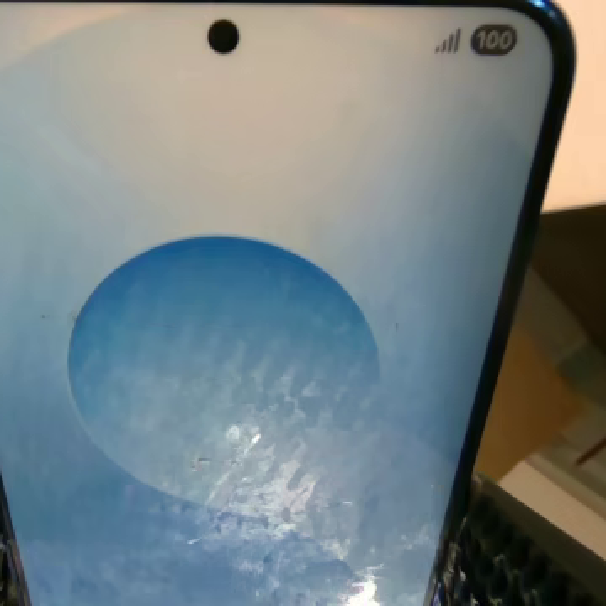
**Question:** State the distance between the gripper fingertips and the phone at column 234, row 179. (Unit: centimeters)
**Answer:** roughly 6 cm

